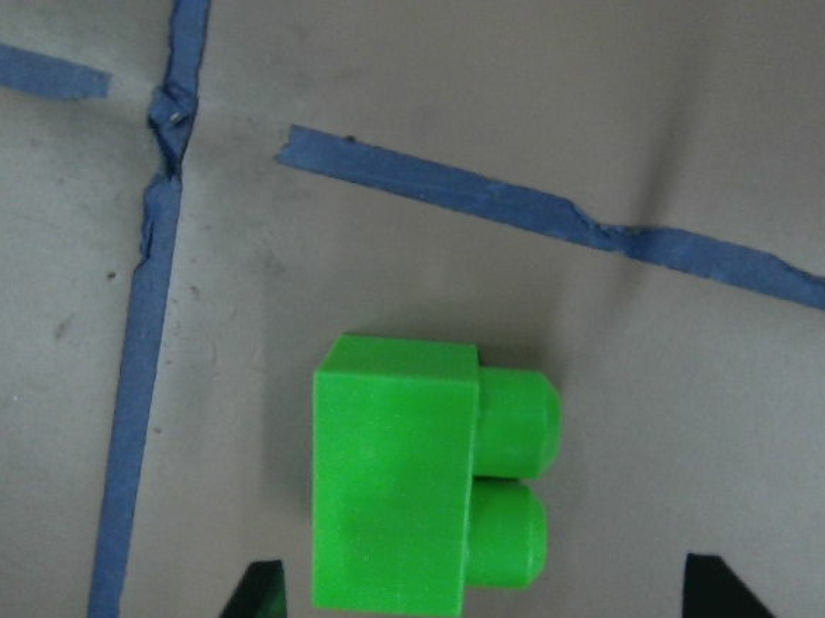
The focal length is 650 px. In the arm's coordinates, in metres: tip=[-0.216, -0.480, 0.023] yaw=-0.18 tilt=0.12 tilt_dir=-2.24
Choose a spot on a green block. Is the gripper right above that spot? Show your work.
Green block: pixel (416, 421)
Spot straight below the gripper: (480, 567)
Offset right in the image ≈ -0.014 m
Offset up in the image ≈ 0.040 m
Image right, in the arm's axes = (cos(yaw), sin(yaw)) = (cos(-0.18), sin(-0.18)) = (0.984, -0.179)
Image up, in the arm's axes = (-sin(yaw), cos(yaw)) = (0.179, 0.984)
Move = offset right × image right + offset up × image up = -0.014 × (0.984, -0.179) + 0.040 × (0.179, 0.984) = (-0.007, 0.042) m
Goal = tip + move = (-0.216, -0.480) + (-0.007, 0.042) = (-0.223, -0.438) m
Length of the move = √((-0.007)² + 0.042²) = 0.043 m
Lined up (within 0.02 m)? 0.043 ≥ 0.02, so no
